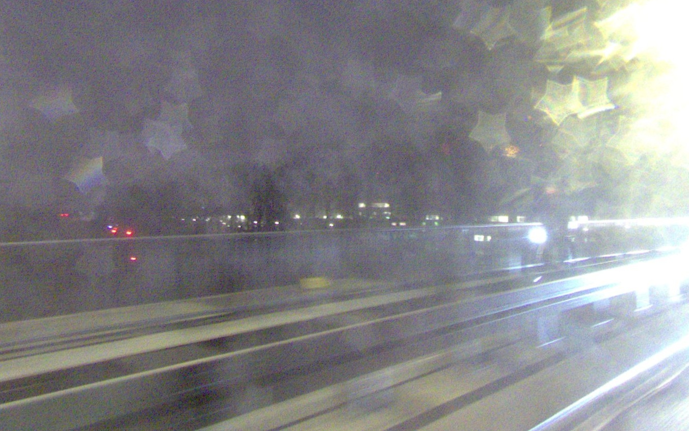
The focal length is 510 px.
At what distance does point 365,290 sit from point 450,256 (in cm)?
5776

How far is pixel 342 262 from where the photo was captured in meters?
7.24

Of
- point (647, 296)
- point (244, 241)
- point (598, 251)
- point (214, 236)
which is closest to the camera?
point (214, 236)

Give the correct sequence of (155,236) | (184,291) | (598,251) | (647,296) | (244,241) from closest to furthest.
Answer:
1. (155,236)
2. (244,241)
3. (647,296)
4. (598,251)
5. (184,291)

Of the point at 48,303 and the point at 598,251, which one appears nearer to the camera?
the point at 598,251

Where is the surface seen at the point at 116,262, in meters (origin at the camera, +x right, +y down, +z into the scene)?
(-2.28, 0.46, 4.90)

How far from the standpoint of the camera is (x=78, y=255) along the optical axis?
180 inches

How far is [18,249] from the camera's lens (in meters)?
4.14

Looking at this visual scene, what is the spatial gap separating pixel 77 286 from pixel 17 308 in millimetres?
15024

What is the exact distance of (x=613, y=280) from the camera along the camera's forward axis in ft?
19.6

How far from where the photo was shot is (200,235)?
5.54 m

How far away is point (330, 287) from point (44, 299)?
34852 mm

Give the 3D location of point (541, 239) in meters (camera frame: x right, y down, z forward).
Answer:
(3.44, 0.41, 9.28)

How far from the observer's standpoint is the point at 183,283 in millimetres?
69693

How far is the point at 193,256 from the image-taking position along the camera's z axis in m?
5.56

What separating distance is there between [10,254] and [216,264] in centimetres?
208

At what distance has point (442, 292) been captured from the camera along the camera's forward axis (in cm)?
6329

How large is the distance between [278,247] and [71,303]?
183 feet

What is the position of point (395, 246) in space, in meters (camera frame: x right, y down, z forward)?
(0.78, 0.46, 8.03)

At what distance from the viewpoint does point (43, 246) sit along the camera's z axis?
4.35m

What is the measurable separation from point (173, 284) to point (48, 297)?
16.7m

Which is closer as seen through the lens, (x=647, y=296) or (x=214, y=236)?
(x=214, y=236)

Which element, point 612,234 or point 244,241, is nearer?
point 244,241
